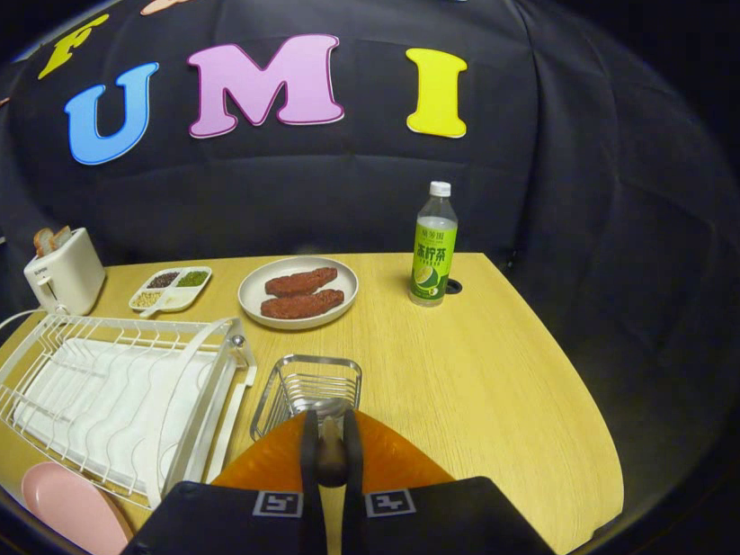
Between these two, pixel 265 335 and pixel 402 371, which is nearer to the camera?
pixel 402 371

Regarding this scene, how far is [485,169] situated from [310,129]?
1.446 ft

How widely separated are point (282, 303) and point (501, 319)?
1.105ft

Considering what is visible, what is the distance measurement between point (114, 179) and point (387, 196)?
687 millimetres

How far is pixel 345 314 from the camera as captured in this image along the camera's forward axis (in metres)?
0.430

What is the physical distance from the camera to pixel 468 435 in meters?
0.244

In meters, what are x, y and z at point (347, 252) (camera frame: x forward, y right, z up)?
(0.716, -0.054, 0.071)

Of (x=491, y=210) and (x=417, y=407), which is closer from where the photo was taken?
(x=417, y=407)

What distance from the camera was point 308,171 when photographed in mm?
597

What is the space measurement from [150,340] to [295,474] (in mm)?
379

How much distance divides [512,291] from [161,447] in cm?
58.0

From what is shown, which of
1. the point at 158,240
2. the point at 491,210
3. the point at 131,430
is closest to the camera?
the point at 131,430

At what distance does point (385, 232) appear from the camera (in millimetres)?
710

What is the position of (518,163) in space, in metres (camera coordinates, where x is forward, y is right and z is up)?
(0.678, 0.414, 0.360)

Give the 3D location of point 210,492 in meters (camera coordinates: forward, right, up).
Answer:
(0.051, -0.042, -0.069)

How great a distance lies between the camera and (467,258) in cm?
60.8

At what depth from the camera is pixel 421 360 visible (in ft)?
1.139

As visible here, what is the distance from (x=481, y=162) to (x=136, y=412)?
0.864 m

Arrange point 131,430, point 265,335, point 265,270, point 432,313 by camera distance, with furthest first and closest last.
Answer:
point 265,270 > point 432,313 > point 265,335 > point 131,430

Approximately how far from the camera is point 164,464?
166 mm

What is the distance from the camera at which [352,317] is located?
0.421m

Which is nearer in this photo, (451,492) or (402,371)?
(451,492)

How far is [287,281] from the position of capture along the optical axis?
482 millimetres
